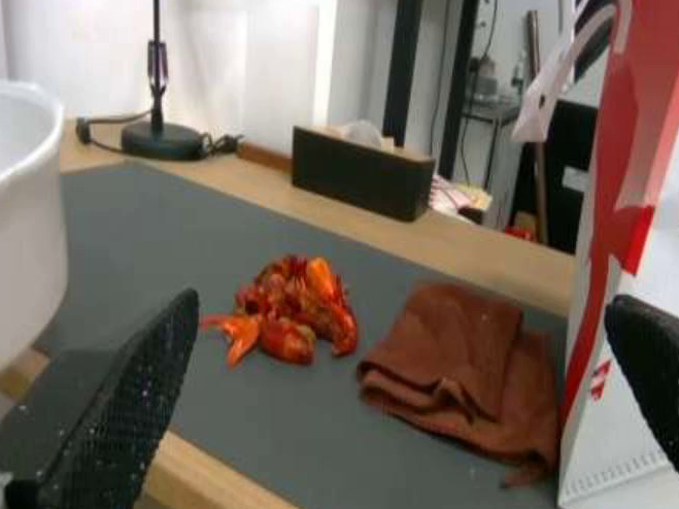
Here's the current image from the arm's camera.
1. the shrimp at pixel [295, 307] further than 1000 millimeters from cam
Nope.
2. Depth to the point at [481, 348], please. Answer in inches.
18.1 inches.
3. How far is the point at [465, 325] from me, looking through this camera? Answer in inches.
19.2 inches.
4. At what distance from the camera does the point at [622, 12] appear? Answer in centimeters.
33.7 centimeters.
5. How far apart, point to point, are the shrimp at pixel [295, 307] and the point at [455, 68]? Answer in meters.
1.143 meters.
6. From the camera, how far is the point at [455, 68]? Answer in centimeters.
146.1 centimeters.
